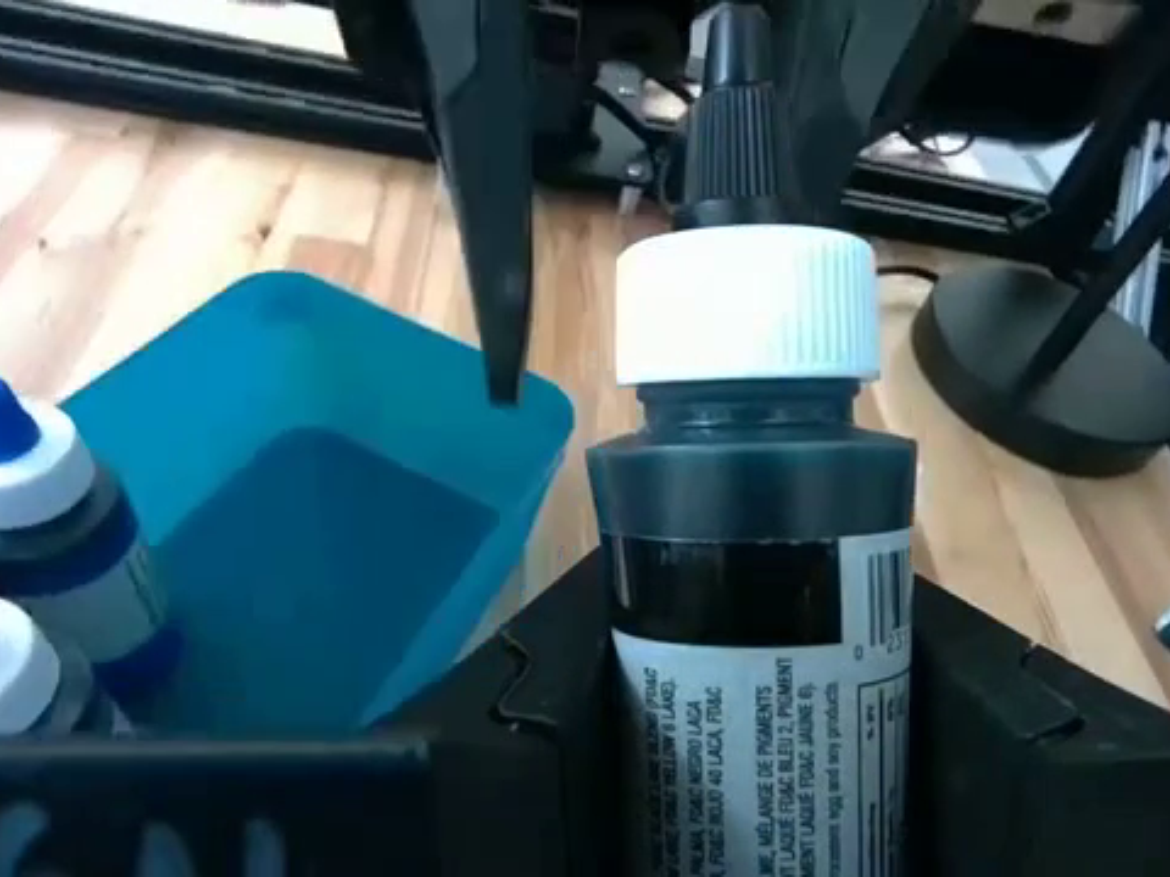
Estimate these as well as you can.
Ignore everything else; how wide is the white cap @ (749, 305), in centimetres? 1.4 centimetres
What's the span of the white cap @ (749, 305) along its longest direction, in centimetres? 2.5 centimetres
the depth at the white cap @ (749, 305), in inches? 2.8 inches
